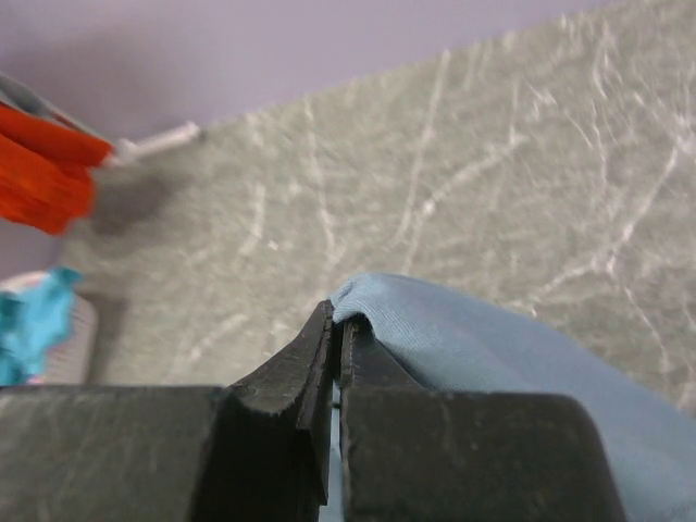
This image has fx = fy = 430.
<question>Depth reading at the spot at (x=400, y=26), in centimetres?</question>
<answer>61.9</answer>
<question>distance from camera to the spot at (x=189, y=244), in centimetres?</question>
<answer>70.0</answer>
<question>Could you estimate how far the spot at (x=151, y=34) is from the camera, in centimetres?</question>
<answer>64.3</answer>
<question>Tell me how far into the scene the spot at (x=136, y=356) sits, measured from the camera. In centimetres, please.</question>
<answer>64.8</answer>
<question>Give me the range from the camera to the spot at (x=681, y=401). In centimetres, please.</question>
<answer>37.1</answer>
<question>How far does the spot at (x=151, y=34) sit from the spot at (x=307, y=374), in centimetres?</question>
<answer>73.1</answer>
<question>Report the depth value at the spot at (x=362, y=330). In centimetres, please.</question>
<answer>11.4</answer>
